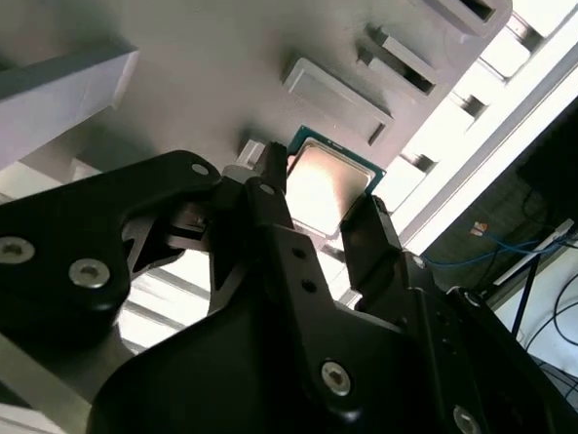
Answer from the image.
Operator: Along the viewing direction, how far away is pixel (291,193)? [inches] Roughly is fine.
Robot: The camera is 6 inches from pixel (291,193).
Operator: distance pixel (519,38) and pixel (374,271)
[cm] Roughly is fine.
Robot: Around 15 centimetres, point to point.
